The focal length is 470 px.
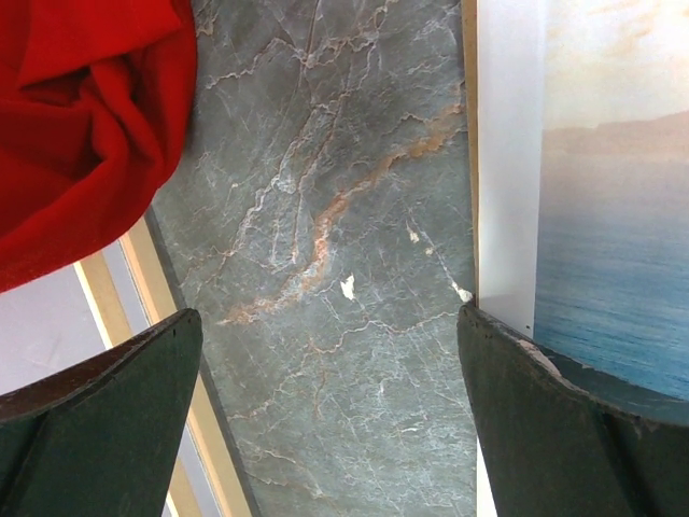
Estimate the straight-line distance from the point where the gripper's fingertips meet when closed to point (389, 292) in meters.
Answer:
0.030

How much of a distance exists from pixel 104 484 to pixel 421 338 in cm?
10.9

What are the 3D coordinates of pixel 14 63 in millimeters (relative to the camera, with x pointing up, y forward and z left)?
(86, 201, 146)

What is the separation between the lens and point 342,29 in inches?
5.78

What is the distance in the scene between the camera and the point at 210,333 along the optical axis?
25.8 centimetres

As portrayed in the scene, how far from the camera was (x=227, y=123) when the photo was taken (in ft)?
0.639

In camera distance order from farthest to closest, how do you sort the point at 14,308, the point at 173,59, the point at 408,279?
the point at 14,308
the point at 173,59
the point at 408,279

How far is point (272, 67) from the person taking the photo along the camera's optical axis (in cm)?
17.0

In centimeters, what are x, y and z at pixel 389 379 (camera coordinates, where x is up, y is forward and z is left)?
(-4.7, 18.2, -1.7)

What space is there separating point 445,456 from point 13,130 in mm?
185

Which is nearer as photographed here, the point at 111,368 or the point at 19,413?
the point at 19,413

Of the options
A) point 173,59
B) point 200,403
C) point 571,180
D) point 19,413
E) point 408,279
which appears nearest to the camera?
point 19,413

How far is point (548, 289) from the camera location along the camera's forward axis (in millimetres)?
132

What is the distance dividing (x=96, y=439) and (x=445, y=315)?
0.109 m

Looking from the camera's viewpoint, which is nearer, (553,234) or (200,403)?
(553,234)

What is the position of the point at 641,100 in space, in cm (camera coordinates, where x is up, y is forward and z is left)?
(3.5, 10.5, -6.6)

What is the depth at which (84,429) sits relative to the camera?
0.077m

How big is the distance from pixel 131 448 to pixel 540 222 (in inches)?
4.48

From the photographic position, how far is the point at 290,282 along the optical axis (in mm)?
201

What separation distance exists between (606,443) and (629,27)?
0.088 m

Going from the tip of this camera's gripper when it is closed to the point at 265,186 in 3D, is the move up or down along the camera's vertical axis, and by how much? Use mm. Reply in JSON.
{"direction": "up", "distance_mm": 49}

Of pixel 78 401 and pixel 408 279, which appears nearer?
pixel 78 401

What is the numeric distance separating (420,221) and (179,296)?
167 mm

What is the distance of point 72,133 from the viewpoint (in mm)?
164

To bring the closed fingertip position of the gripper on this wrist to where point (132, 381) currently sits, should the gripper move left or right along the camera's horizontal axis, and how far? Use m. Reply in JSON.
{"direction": "left", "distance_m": 0.039}

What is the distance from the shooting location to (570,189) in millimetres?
120

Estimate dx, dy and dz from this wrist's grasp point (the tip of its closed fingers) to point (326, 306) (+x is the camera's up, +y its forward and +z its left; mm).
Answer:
(-1, 42, 2)
